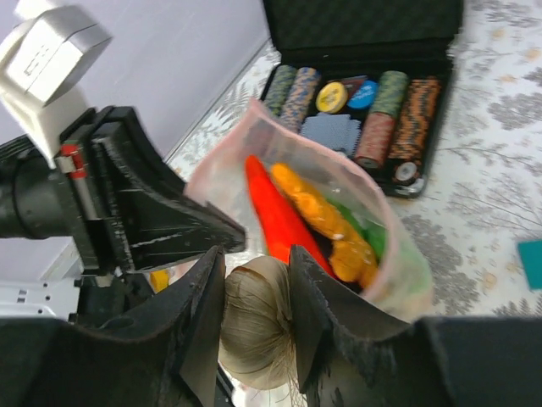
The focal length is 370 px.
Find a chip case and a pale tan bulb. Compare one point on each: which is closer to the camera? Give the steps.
Chip case: at (371, 85), depth ≈ 55.1 cm
Pale tan bulb: at (256, 326), depth ≈ 12.8 cm
Comparison: 12.8 < 55.1
Closer to the camera: pale tan bulb
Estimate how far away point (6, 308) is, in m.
0.447
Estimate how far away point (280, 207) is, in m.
0.281
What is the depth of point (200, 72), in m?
0.778
